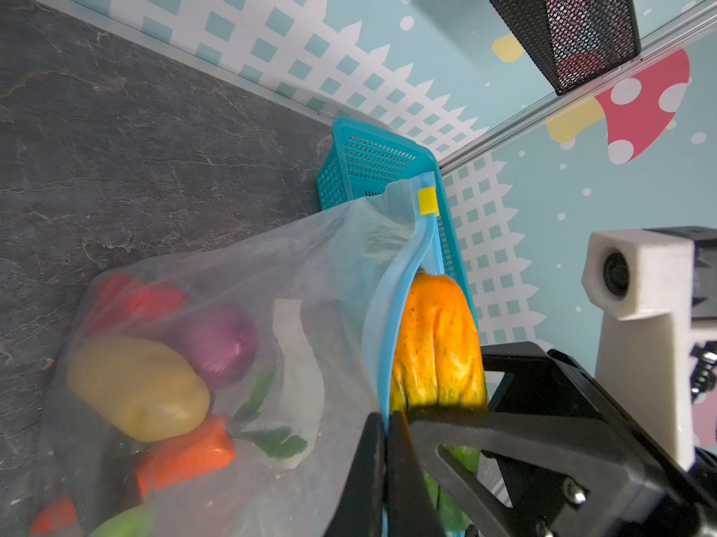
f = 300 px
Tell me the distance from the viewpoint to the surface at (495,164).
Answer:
From the viewpoint of this photo, the surface at (495,164) is 74.4 centimetres away.
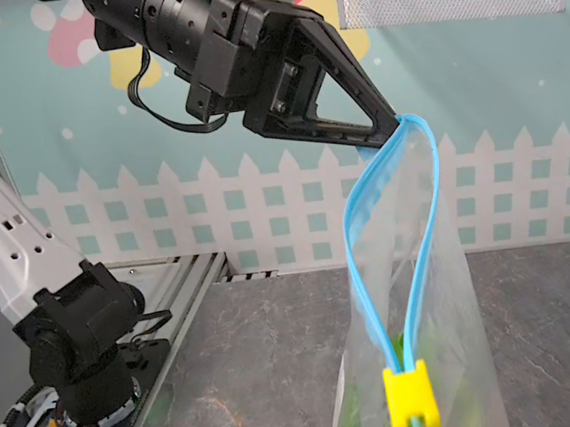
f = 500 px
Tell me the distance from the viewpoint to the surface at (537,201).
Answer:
From the viewpoint of this photo, the surface at (537,201) is 73.8 centimetres away.
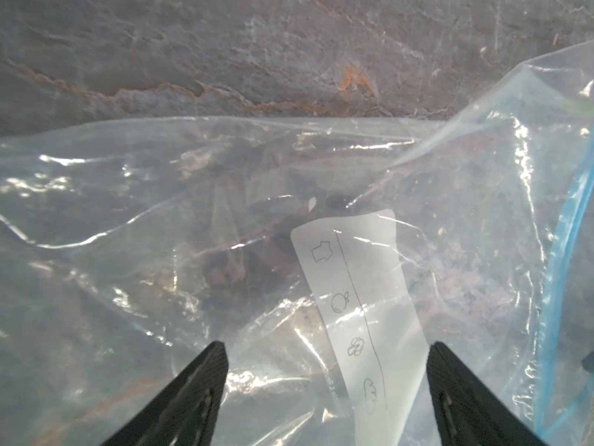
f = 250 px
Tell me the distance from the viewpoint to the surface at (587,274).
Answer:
From the viewpoint of this photo, the surface at (587,274) is 16.8 centimetres away.
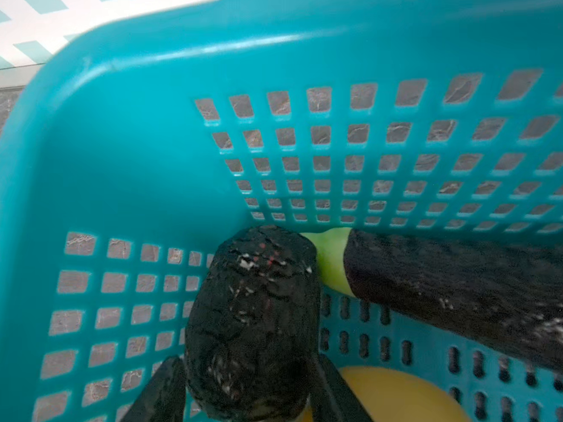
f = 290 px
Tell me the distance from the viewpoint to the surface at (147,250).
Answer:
From the viewpoint of this photo, the surface at (147,250) is 10.8 centimetres away.
